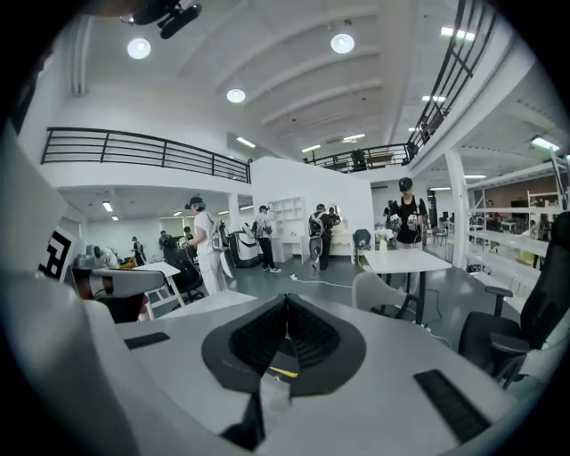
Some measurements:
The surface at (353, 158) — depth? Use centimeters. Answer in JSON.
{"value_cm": 459.3}
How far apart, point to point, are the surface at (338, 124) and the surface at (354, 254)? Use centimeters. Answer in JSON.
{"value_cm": 626.1}
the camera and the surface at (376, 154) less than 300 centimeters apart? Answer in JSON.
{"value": false}
